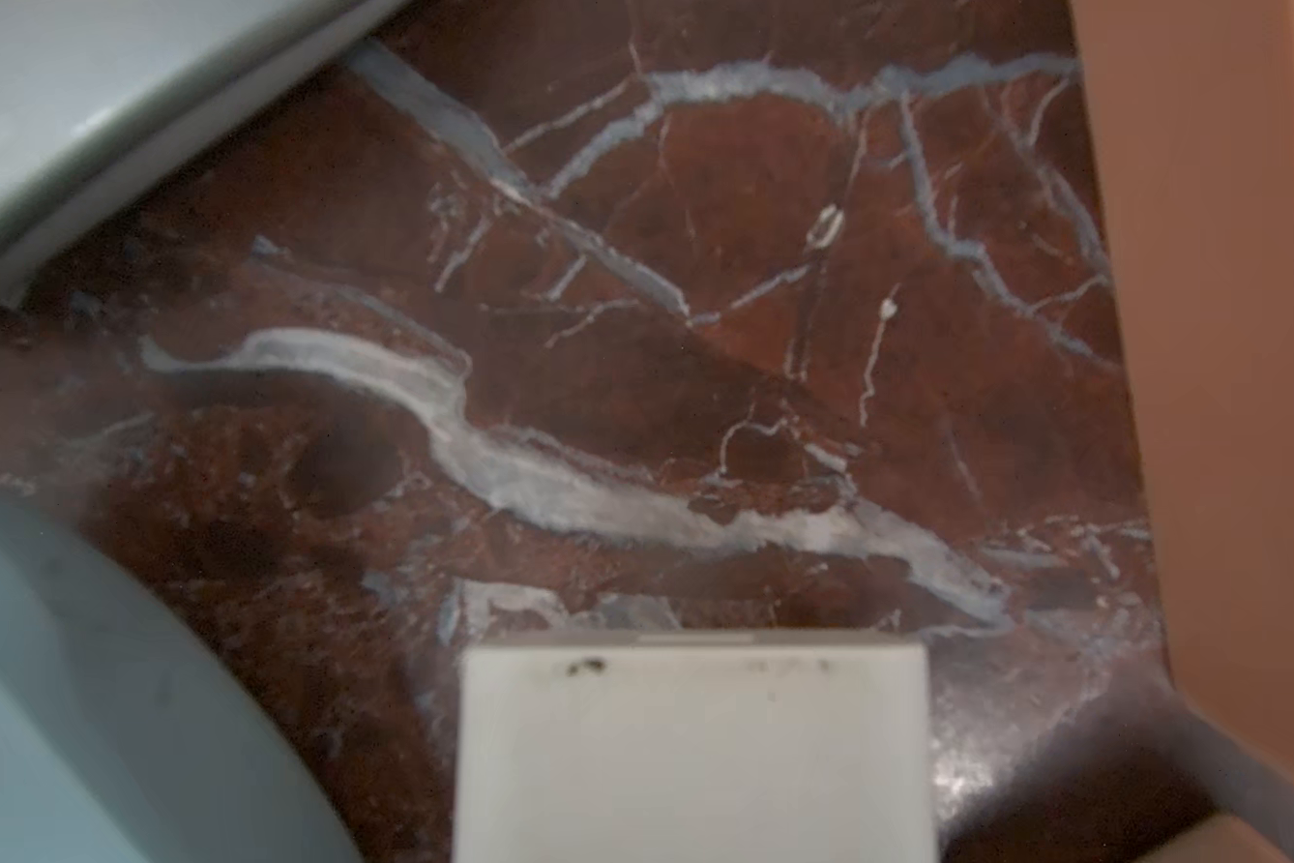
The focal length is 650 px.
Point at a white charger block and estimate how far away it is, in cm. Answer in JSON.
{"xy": [695, 833], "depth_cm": 5.8}
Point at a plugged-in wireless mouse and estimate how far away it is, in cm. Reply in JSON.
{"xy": [24, 43], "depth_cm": 6.5}
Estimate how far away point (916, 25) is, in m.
0.082
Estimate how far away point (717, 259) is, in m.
0.087
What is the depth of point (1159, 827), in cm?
9.7
